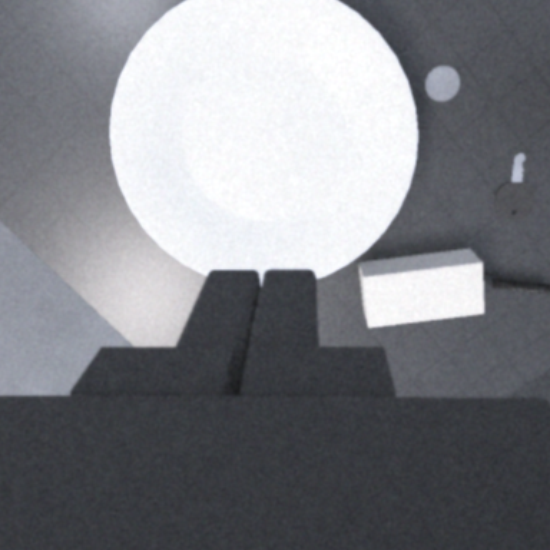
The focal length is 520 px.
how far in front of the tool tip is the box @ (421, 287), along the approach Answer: 21.0 cm
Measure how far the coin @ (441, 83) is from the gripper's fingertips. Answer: 26.2 cm
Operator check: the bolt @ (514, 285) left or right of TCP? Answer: right
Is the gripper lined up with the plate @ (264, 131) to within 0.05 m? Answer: yes
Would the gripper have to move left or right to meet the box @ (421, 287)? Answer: right
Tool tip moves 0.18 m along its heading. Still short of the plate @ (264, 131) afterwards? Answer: yes
